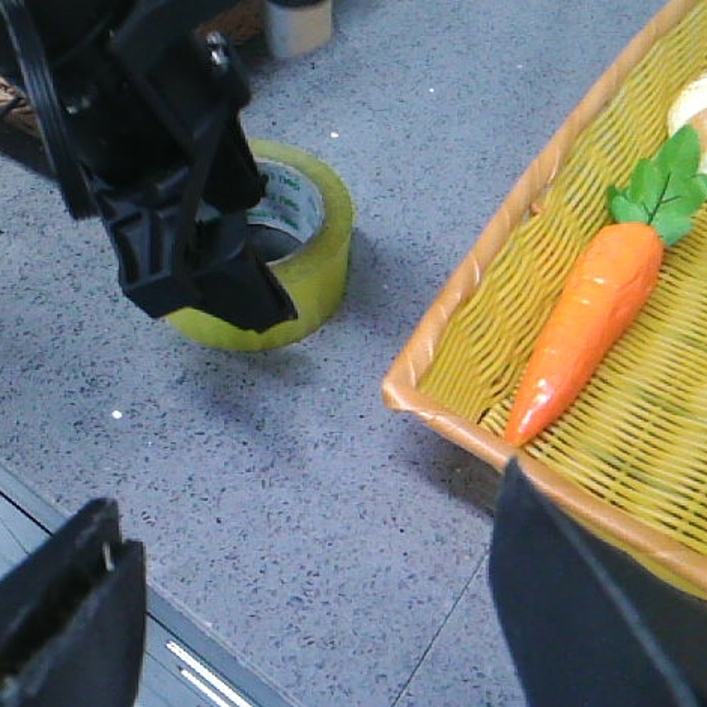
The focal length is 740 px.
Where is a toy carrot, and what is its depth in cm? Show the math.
Location: (611, 279)
Edges: (573, 267), (639, 309)
Apparent span = √((639 − 573)² + (309 − 267)²) = 78 px
True span ≈ 3.7 cm
Depth = focal length × true span / apparent span = 740 × 3.7 / 78 = 35.1 cm
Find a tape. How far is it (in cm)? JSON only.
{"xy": [307, 203], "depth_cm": 40.0}
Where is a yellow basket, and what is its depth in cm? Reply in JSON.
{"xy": [665, 459], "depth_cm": 34.2}
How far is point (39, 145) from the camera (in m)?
0.476
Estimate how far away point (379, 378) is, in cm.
37.4
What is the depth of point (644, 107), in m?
0.430
